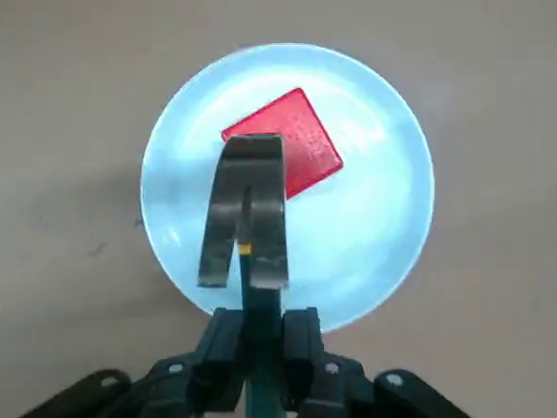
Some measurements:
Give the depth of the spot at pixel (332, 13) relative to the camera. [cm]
23.4 centimetres, roughly.

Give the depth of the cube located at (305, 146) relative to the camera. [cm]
19.0 centimetres, roughly.

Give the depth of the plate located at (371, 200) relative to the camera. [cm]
24.4 centimetres, roughly.

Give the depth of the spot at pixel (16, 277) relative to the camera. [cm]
25.1 centimetres, roughly.

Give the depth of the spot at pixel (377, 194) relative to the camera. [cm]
24.3 centimetres, roughly.

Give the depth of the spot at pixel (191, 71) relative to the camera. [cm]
23.7 centimetres, roughly.

